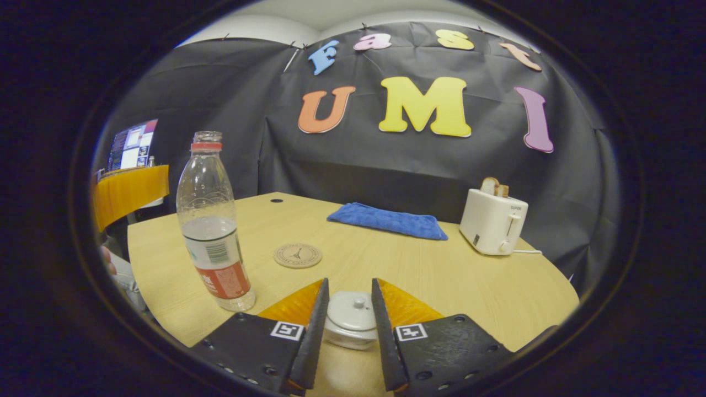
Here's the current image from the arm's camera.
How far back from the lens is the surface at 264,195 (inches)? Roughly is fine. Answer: 32 inches
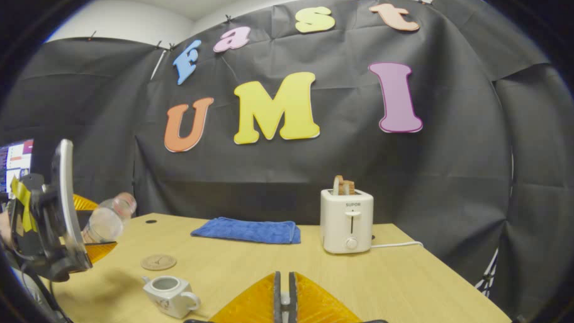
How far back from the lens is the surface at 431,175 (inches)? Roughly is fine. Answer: 21 inches
